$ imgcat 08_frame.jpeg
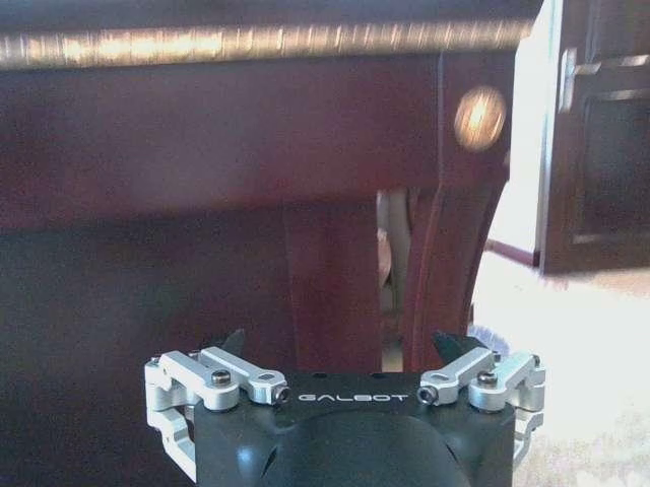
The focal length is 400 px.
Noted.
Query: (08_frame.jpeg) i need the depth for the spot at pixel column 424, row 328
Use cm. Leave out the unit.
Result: 44.1
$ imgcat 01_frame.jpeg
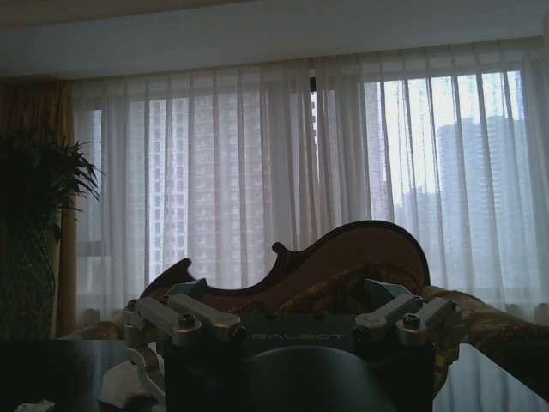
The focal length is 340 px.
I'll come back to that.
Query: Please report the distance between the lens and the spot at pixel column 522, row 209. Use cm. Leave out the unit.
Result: 231.5
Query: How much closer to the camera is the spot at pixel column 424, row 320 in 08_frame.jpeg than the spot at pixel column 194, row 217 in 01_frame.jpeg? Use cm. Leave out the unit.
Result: 213.0
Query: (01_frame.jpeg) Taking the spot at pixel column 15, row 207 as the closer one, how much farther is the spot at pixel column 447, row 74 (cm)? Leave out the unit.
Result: 56.0
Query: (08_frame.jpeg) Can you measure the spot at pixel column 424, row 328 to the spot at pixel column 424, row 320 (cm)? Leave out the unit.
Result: 0.9
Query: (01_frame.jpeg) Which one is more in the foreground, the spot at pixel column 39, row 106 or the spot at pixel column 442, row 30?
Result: spot at pixel column 442, row 30
